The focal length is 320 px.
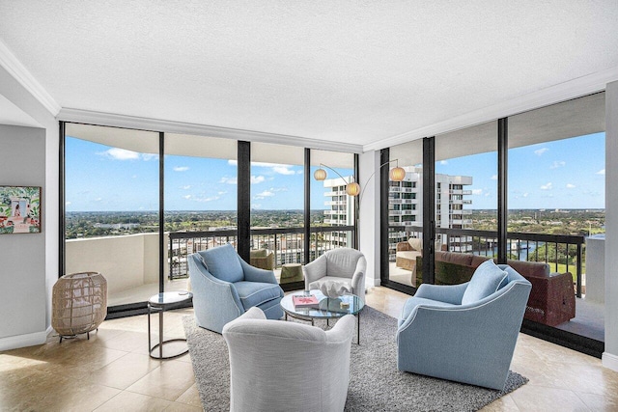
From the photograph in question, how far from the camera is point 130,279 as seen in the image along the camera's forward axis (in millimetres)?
4441

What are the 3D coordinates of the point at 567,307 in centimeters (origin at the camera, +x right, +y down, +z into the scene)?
(270, 106, 335)

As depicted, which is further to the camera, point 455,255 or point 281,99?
point 455,255

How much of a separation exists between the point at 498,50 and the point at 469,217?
245cm

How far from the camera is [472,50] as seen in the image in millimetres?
2400

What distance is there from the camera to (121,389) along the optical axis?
2543 millimetres

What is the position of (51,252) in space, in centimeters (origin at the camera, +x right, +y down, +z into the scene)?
(-295, 53, 367)

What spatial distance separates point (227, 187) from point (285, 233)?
1.27 meters

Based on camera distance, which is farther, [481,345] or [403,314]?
[403,314]

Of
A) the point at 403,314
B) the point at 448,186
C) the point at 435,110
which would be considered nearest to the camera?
the point at 403,314

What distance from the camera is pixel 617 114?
9.21ft

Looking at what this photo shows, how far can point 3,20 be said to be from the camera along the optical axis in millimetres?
2018

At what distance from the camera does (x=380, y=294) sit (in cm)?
522

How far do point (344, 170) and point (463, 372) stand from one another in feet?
13.5

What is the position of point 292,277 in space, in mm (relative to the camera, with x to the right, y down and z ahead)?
(-294, 1242, 5562)

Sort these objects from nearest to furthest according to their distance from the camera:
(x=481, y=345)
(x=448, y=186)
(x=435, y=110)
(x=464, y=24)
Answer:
(x=464, y=24), (x=481, y=345), (x=435, y=110), (x=448, y=186)

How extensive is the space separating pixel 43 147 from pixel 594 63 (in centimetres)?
530

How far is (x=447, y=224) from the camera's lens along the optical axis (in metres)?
4.62

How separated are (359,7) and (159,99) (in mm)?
2537

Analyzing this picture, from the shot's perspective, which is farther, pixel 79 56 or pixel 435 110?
pixel 435 110

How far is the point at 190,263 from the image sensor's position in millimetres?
3752

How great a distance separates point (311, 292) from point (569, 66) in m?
3.26

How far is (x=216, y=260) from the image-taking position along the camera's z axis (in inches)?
153
